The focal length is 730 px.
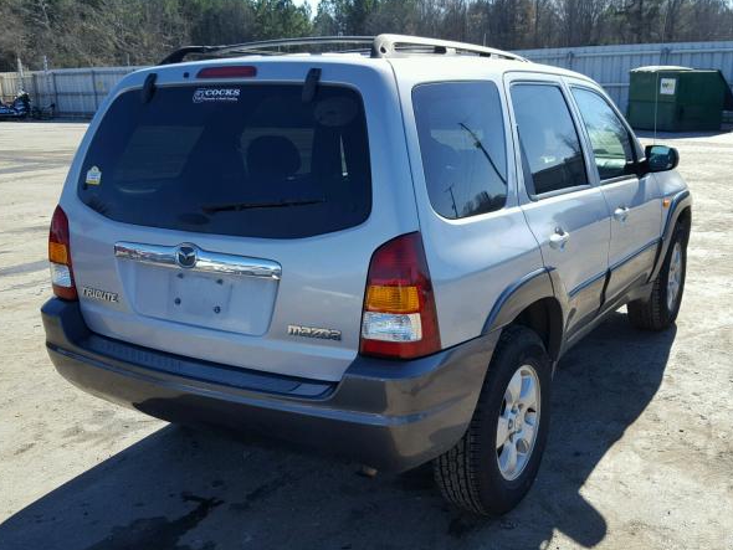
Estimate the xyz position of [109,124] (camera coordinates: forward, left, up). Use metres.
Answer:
(3.12, 1.10, 0.65)

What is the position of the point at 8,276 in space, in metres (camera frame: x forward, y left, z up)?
(7.20, 3.55, -0.01)

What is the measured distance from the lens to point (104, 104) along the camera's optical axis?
319cm

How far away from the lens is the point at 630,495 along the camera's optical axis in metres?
3.31

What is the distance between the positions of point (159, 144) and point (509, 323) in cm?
167

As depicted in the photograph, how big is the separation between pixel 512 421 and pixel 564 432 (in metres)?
0.93

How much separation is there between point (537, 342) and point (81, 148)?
217cm

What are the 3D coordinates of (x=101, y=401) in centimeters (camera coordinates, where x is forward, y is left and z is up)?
(429, 156, -75)

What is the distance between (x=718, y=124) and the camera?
24576 mm

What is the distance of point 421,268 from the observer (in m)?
2.45

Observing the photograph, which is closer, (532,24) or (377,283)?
(377,283)

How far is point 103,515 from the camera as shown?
3178mm

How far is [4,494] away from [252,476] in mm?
1138

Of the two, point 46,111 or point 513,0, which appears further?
point 513,0

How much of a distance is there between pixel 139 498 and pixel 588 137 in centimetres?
292

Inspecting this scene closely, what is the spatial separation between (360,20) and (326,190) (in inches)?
2861

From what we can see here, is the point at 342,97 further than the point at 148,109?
No

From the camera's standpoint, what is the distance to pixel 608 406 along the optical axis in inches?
166

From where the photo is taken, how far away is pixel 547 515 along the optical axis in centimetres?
316

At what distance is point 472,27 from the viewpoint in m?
68.8

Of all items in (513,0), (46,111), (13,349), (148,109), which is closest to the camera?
(148,109)

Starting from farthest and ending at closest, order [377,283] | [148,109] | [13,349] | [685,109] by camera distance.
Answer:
[685,109], [13,349], [148,109], [377,283]

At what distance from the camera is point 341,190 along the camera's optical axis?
2522mm
